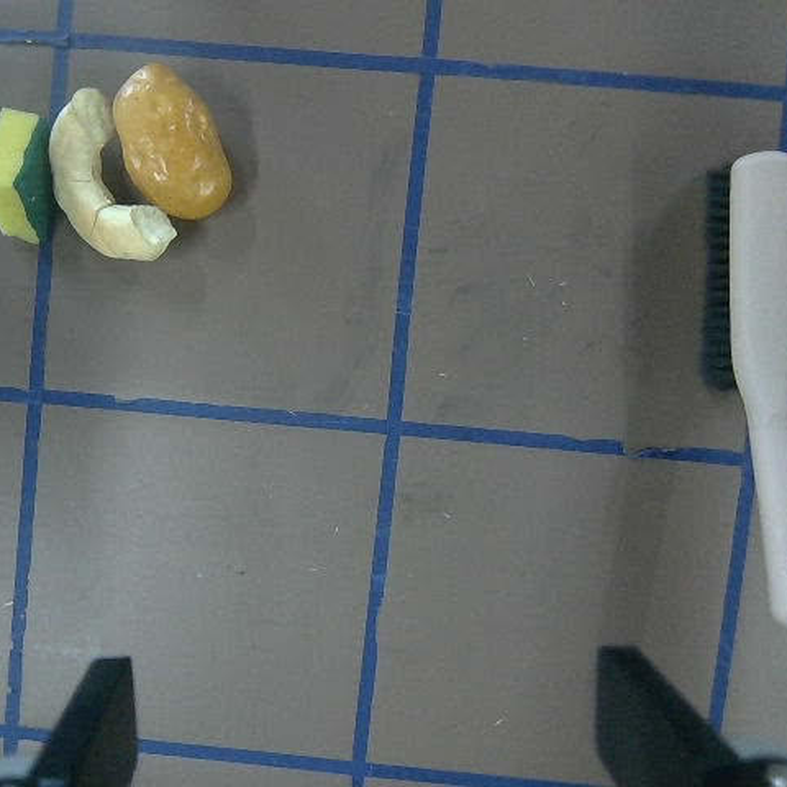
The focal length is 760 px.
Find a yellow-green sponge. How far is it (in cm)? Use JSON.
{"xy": [13, 179], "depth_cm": 45.5}
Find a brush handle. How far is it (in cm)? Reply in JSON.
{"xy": [764, 179], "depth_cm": 44.4}
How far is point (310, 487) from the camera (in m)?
0.52
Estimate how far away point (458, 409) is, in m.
0.51
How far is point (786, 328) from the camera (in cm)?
44.9
